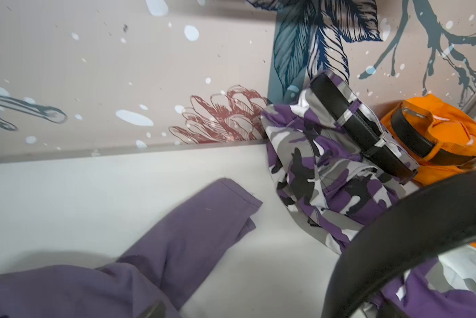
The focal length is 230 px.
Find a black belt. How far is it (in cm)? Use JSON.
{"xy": [361, 129], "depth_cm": 41.1}
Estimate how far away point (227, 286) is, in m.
0.34
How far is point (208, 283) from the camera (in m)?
0.34
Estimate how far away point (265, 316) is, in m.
0.32
